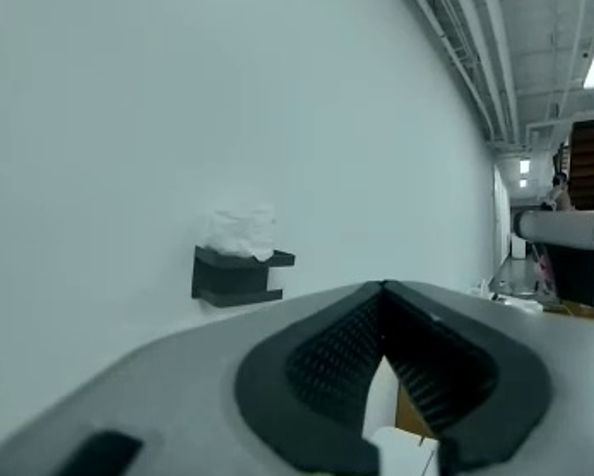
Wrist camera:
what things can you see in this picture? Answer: there's a pale wall, a dark bracket with something white and crumpled on it, black gripper fingers, ceiling pipes, lights and a person in the background.
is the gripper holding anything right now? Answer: no, there doesn't seem to be anything held between its fingers.
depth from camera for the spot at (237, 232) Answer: 46.9cm
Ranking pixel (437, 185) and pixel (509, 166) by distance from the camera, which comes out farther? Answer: pixel (509, 166)
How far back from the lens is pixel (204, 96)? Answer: 46.3cm
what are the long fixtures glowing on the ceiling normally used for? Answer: they're lights, used to light up the room.
